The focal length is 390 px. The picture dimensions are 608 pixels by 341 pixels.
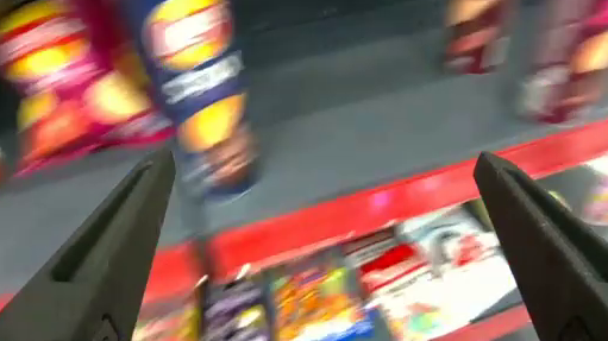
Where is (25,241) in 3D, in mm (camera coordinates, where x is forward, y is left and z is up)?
(350, 259, -67)

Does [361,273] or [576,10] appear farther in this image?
[361,273]

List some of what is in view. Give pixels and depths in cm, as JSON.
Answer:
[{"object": "blue can", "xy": [198, 68], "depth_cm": 28.2}]

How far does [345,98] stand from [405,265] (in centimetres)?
37.8

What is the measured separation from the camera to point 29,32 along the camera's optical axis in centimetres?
40.2

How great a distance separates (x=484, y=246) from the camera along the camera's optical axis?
0.747m

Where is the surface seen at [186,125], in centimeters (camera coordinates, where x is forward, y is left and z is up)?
(31.8, 9.7, 3.7)

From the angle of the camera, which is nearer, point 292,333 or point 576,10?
point 576,10

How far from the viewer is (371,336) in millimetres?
668

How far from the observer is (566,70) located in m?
0.373

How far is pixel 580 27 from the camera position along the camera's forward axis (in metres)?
0.351

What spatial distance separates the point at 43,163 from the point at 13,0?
179 mm

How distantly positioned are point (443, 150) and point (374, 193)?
3.58 inches

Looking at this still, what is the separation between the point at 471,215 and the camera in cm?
81.2

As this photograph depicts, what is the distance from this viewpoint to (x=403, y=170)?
36.8 cm

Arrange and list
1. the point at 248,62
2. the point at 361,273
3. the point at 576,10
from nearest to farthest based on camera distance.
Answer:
the point at 576,10 < the point at 248,62 < the point at 361,273

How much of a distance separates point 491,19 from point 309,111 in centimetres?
23.8

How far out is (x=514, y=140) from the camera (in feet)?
1.267
